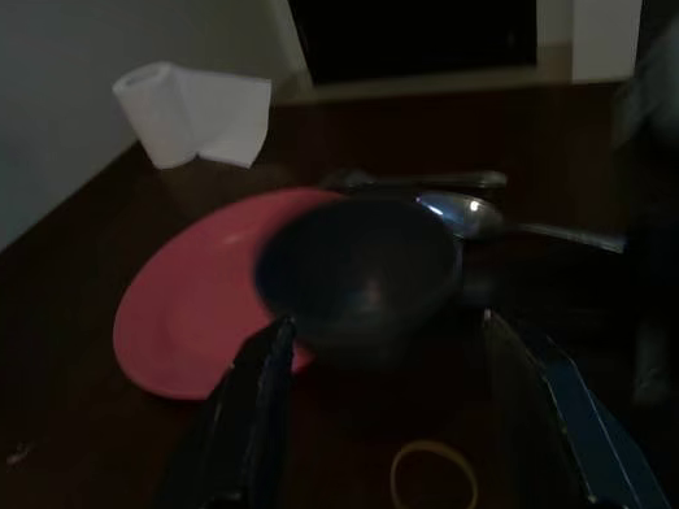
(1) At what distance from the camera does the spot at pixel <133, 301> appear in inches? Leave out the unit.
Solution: 15.7
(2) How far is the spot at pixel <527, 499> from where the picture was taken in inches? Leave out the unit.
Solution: 3.1
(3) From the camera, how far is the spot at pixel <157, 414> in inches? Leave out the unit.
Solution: 12.6
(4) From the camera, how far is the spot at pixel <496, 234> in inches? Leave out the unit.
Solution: 14.6
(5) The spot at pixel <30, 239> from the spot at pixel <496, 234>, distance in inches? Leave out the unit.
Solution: 18.7
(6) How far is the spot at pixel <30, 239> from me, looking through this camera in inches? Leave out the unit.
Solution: 22.3
